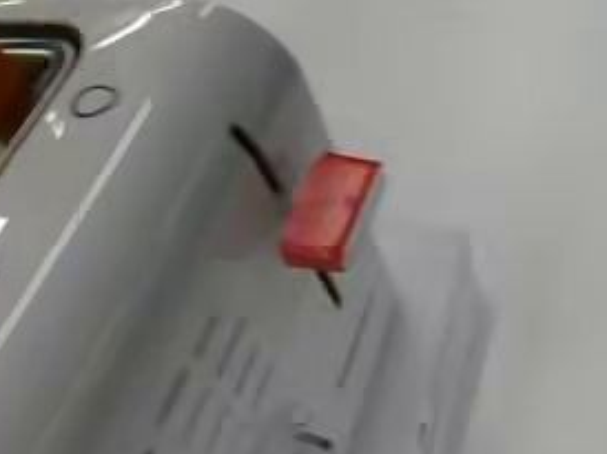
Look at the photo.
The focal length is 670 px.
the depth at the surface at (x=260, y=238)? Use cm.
approx. 19 cm

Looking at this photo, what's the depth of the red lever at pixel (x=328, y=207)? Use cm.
approx. 19 cm

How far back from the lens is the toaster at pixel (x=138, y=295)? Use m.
approx. 0.15 m

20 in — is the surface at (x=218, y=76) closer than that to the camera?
yes

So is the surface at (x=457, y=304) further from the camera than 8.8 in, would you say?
yes

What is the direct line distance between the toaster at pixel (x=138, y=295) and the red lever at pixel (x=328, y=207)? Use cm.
approx. 6 cm

